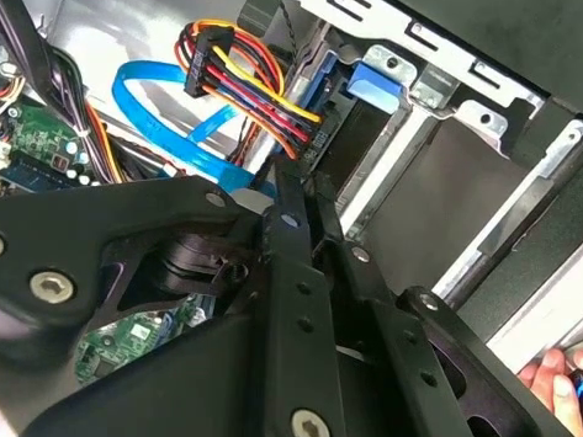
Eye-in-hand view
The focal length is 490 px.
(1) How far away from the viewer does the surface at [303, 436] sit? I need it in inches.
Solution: about 2.4 inches
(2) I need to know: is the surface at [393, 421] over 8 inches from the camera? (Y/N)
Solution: N
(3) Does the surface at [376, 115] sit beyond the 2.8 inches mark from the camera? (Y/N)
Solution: Y
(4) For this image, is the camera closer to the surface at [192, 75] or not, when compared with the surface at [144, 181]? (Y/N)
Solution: N
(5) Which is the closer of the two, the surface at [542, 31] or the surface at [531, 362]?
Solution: the surface at [542, 31]
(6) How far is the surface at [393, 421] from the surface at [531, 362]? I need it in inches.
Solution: about 15.1 inches
